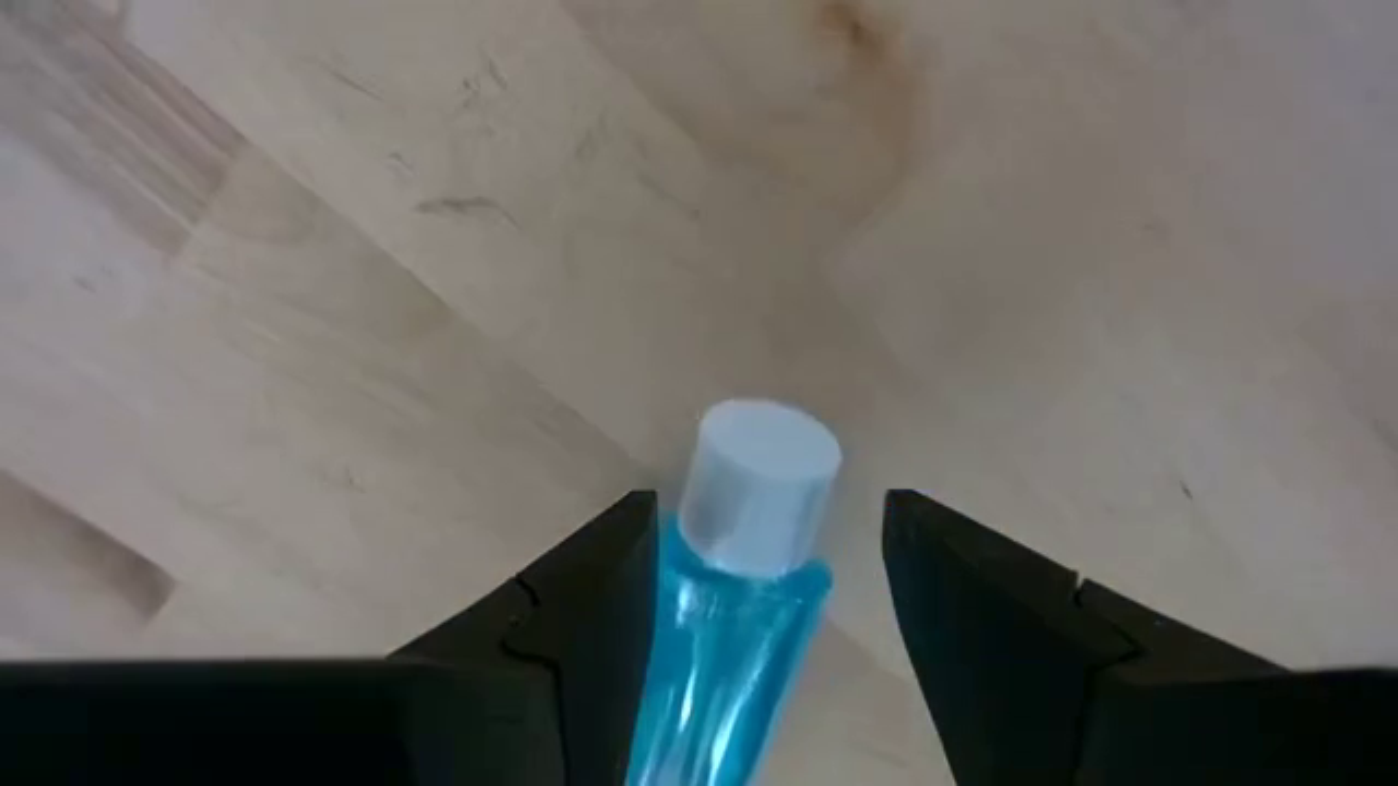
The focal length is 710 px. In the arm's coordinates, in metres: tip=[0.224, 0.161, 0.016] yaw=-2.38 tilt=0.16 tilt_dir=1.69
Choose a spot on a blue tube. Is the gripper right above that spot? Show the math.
Blue tube: pixel (752, 544)
Spot straight below the gripper: (770, 467)
Offset right in the picture ≈ -0.002 m
Offset up in the picture ≈ -0.016 m
Picture right, in the arm's axes = (cos(yaw), sin(yaw)) = (cos(-2.38), sin(-2.38)) = (-0.724, -0.690)
Picture up, in the arm's axes = (-sin(yaw), cos(yaw)) = (0.690, -0.724)
Move = offset right × picture right + offset up × picture up = -0.002 × (-0.724, -0.690) + (-0.016) × (0.690, -0.724) = (-0.010, 0.013) m
Target = tip + move = (0.224, 0.161) + (-0.010, 0.013) = (0.214, 0.174) m
Length of the move = √((-0.010)² + 0.013²) = 0.016 m
Lined up (within 0.02 m)? 0.016 < 0.02, so yes
